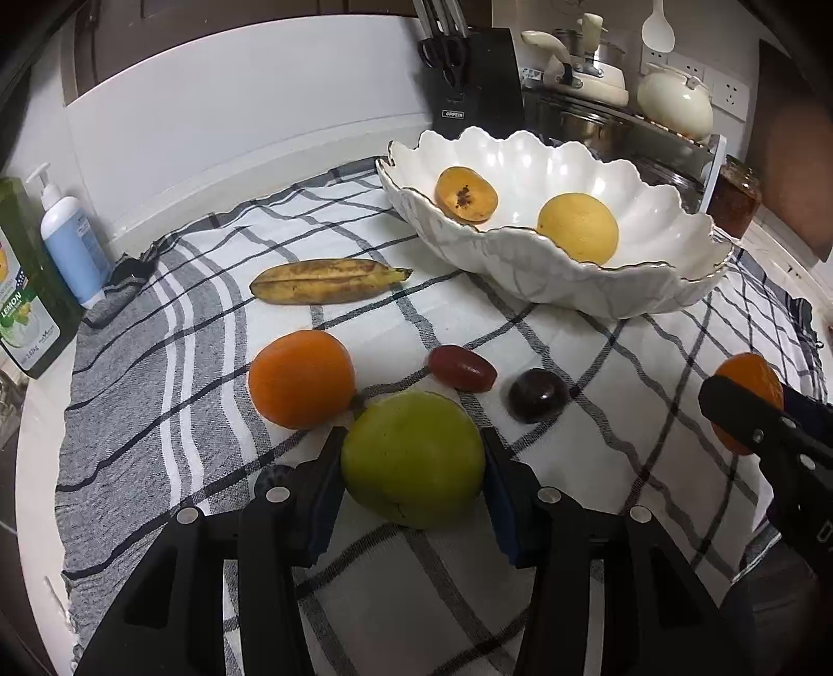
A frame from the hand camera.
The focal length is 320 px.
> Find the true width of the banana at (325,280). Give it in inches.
I'd estimate 1.1 inches.
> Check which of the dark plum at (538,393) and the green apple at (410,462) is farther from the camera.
The dark plum sits farther back.
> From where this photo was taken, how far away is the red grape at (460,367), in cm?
That's 14.6 centimetres.
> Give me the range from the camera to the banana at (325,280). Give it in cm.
Somewhere near 18.0 centimetres.
